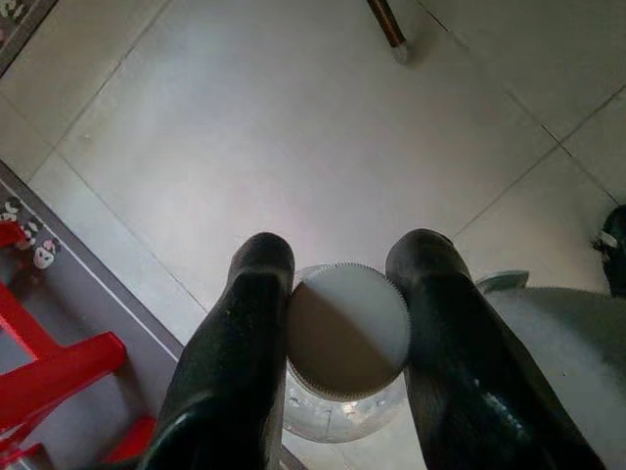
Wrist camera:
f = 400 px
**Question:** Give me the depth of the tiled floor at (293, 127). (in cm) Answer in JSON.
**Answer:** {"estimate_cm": 61.0}

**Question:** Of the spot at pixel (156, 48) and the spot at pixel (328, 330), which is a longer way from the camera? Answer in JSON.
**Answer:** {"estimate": "spot at pixel (156, 48)"}

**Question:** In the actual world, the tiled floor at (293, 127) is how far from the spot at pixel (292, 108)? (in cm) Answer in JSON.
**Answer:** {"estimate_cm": 2.9}

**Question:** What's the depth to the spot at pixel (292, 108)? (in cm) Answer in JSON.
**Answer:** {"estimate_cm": 60.7}

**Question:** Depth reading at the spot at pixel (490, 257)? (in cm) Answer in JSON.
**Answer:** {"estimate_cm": 58.7}

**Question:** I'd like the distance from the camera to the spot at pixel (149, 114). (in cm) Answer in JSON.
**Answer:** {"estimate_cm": 65.4}

